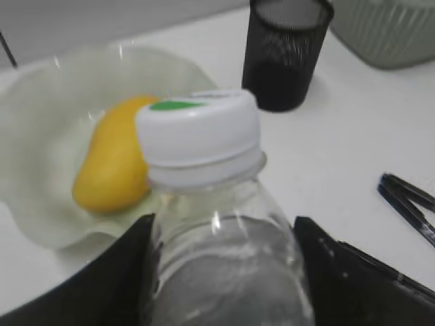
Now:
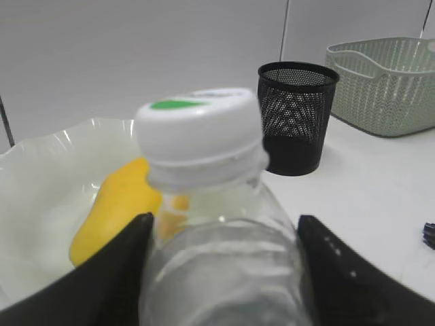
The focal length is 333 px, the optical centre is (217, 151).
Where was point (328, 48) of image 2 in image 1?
out of view
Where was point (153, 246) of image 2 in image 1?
on the gripper
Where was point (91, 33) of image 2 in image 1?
out of view
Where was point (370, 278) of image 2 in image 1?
on the gripper
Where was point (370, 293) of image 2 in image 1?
on the gripper
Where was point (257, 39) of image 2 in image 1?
out of view
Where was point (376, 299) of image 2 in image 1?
on the gripper
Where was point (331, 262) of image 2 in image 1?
on the gripper
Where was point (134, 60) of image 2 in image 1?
out of view
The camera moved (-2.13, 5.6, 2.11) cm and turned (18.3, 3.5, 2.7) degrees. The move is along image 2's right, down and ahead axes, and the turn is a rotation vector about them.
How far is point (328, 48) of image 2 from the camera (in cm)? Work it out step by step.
In image 1: out of view, so can't triangulate
Estimated depth ≈ 46.9 cm
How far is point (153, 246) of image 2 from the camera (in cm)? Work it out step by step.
In image 1: it moves with the camera, so can't triangulate
Estimated depth ≈ 11.5 cm
